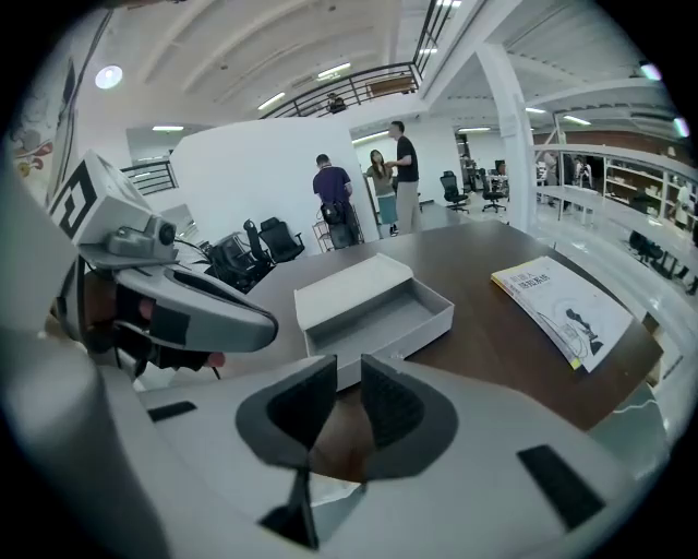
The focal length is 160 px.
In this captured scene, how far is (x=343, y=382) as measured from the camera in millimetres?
221

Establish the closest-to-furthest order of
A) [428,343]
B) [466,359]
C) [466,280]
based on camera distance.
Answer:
[466,359], [428,343], [466,280]

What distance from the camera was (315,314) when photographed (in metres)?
0.300

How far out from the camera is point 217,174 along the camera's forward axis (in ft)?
7.145

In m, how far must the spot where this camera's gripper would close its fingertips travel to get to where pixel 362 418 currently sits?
0.165

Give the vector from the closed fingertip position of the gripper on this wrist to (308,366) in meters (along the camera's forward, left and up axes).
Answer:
(-0.023, 0.016, 0.003)

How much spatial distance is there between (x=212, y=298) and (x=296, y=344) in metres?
0.304

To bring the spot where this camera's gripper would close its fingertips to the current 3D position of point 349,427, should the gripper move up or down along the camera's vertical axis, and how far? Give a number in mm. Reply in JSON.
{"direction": "down", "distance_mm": 154}

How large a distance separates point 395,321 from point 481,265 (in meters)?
0.300

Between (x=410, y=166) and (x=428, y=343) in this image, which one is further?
(x=410, y=166)

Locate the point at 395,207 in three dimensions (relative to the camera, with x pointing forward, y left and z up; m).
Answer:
(2.738, -0.809, 1.212)

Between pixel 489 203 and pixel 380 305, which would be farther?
pixel 489 203

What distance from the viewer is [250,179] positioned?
89.70 inches

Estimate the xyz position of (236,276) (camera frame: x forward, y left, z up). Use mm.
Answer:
(2397, 1877, -10)

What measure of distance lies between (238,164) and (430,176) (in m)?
4.508

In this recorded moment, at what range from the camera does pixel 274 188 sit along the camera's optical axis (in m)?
2.356

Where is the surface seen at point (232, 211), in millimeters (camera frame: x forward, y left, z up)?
(2527, 2148, 1193)

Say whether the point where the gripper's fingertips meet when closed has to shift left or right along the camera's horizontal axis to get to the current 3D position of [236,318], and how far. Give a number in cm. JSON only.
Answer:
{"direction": "left", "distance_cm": 6.0}

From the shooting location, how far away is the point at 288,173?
2240 millimetres

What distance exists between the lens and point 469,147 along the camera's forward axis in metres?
3.477

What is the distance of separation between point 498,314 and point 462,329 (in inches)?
3.22

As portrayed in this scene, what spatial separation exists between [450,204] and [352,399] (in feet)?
16.957

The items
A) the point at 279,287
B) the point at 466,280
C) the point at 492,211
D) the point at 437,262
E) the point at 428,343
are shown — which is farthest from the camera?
the point at 492,211

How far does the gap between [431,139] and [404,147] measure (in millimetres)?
2812

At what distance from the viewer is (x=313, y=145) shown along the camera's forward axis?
2.037m

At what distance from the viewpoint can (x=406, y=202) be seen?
221.6 cm

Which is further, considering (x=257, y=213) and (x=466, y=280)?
(x=257, y=213)
